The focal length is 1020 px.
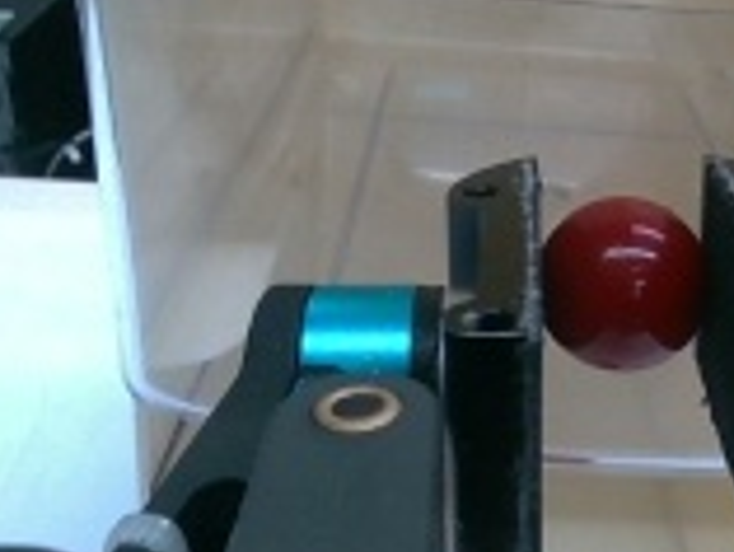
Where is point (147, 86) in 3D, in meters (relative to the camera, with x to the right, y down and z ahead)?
(-0.022, -0.019, 0.106)

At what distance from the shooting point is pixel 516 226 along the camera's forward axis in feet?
0.286

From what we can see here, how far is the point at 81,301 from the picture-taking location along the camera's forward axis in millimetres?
350

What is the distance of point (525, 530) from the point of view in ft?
0.261

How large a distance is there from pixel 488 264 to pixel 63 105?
1671mm

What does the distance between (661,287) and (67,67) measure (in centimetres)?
170.2

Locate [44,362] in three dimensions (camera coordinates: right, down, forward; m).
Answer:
(-0.093, 0.025, 0.318)

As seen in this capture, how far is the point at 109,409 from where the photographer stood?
0.298 metres

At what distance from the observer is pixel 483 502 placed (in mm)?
78

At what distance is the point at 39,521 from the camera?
10.21 inches

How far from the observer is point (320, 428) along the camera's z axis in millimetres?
66

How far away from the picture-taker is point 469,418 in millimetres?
76

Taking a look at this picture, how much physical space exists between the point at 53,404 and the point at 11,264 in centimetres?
8.8

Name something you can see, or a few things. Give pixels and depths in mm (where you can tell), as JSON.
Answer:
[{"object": "red knob", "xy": [619, 283], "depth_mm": 92}, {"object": "clear door", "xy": [301, 142]}]
